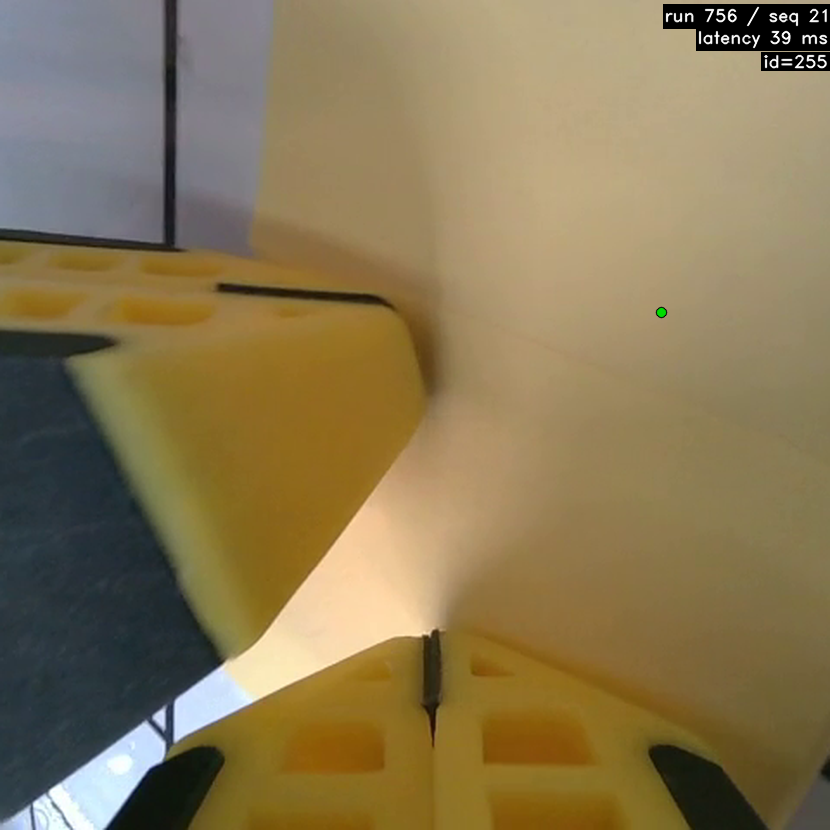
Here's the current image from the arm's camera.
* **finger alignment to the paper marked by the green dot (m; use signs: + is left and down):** -0.023, -0.051
